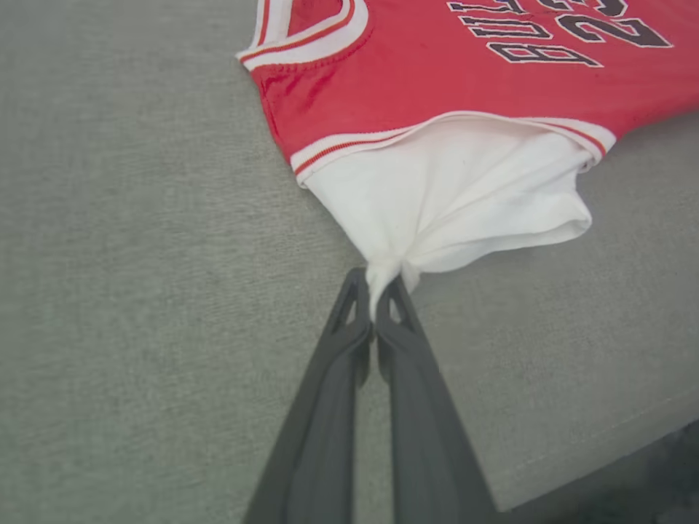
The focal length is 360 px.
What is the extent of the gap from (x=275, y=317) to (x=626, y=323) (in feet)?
0.597

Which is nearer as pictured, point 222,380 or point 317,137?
point 222,380

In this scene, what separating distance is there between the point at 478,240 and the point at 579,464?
5.01 inches

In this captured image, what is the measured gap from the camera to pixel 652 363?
171 millimetres

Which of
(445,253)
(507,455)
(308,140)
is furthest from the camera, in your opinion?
(308,140)

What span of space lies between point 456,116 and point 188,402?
17.9 cm

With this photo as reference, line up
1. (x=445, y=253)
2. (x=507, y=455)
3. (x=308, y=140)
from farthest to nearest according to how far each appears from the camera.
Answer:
(x=308, y=140) → (x=507, y=455) → (x=445, y=253)

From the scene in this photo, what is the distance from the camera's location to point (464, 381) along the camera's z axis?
0.541 feet

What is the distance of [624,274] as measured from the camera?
18.2 centimetres

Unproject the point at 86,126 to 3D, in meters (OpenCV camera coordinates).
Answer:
(-0.142, -0.074, 0.202)

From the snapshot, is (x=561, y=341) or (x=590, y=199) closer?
(x=561, y=341)

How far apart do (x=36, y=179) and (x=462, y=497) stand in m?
0.236

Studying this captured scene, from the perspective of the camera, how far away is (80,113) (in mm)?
206

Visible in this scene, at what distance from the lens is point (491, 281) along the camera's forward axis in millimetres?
177

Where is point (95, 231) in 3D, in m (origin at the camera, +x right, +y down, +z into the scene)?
(-0.120, -0.015, 0.180)

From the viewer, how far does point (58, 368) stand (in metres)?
0.161

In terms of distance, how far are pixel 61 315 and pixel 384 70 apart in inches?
8.31

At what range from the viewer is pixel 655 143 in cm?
20.9

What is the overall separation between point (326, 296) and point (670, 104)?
0.253 metres

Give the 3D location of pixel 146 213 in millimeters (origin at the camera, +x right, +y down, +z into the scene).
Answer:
(-97, -24, 183)

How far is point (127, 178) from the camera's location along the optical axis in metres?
0.189

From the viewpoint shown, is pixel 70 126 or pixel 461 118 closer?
pixel 461 118

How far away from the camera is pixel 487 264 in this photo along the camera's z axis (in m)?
0.179
